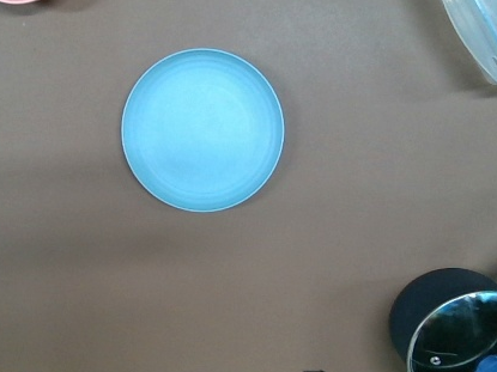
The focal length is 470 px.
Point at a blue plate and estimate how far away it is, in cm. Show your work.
Location: (202, 129)
Edges: (145, 72), (260, 187)
Span in the image = √((260 − 145)² + (187 − 72)²) = 163 px
Actual span ≈ 20.3 cm
Depth = focal length × actual span / span in the image = 470 × 20.3 / 163 = 58.5 cm
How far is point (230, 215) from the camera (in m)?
0.616
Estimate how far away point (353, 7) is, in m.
0.541
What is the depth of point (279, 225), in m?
0.615
